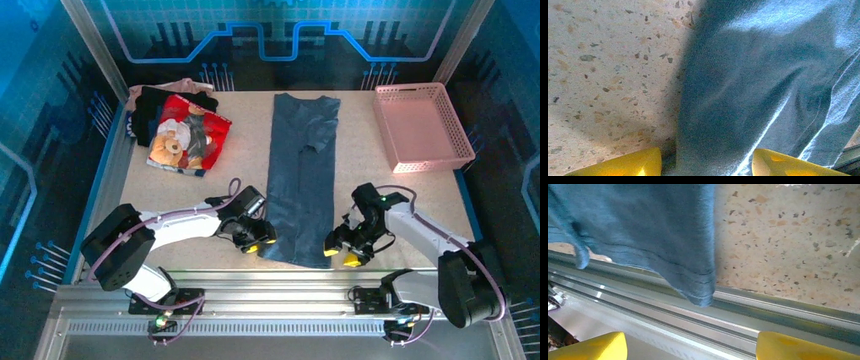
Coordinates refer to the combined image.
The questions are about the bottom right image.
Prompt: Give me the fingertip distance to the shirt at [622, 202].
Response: 8.1 centimetres

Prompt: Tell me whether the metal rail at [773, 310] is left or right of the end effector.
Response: right

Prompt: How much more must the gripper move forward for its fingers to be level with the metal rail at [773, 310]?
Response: 5.3 centimetres

